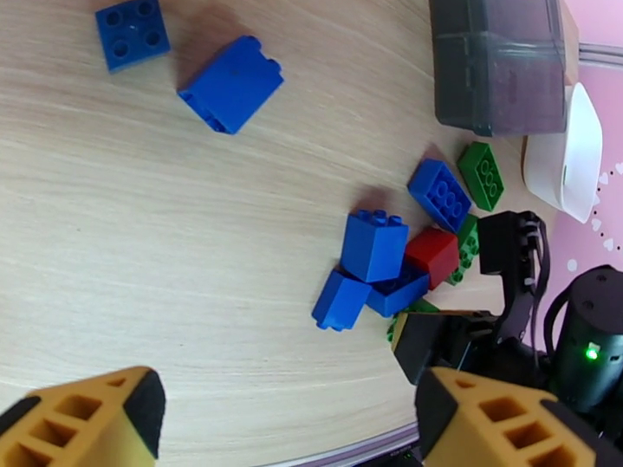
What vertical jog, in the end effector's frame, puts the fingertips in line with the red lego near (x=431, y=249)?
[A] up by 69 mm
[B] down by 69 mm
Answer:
[B] down by 69 mm
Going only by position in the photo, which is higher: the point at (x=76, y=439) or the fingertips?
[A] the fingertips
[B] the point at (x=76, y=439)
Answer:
[A] the fingertips
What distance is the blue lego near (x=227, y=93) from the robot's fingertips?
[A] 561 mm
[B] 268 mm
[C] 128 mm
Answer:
[C] 128 mm
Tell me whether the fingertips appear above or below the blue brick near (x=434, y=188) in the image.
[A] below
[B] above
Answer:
[A] below
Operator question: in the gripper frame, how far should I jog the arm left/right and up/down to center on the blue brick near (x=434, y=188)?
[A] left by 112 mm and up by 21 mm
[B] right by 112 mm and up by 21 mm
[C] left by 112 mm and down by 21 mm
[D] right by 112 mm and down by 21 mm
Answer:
[D] right by 112 mm and down by 21 mm
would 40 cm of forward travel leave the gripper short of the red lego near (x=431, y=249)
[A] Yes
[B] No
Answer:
[B] No
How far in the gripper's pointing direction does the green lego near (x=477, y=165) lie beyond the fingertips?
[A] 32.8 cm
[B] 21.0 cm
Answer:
[B] 21.0 cm
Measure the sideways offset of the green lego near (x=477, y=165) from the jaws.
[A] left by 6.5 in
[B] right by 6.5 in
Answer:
[B] right by 6.5 in
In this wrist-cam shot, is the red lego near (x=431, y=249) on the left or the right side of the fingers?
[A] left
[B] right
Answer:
[B] right
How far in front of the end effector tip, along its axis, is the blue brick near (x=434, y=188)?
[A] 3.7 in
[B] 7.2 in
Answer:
[B] 7.2 in
